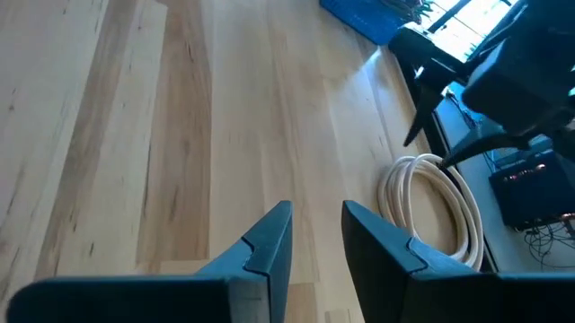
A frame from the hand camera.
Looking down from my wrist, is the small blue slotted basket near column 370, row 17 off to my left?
No
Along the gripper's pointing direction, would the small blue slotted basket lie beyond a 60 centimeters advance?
No
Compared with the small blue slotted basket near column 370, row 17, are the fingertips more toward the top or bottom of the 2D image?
Bottom
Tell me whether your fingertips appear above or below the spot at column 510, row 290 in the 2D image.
Above
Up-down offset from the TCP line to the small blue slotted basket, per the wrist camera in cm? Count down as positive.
-11
